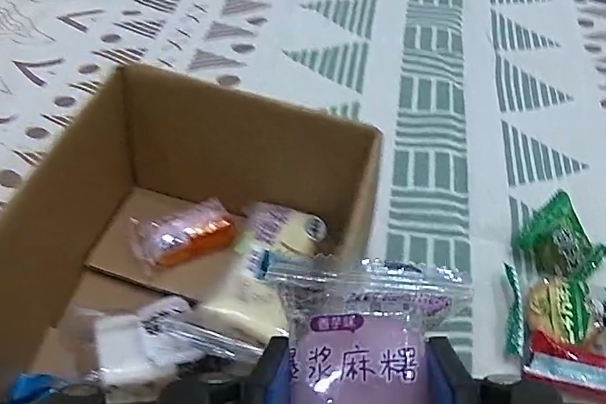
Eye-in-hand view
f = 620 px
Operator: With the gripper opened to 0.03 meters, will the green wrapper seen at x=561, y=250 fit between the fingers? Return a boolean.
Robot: False
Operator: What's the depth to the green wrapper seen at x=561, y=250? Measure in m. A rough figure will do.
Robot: 0.38 meters
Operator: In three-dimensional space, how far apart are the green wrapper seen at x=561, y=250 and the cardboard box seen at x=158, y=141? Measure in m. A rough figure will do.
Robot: 0.26 meters
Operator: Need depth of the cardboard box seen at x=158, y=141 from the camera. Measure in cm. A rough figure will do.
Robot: 35 centimeters
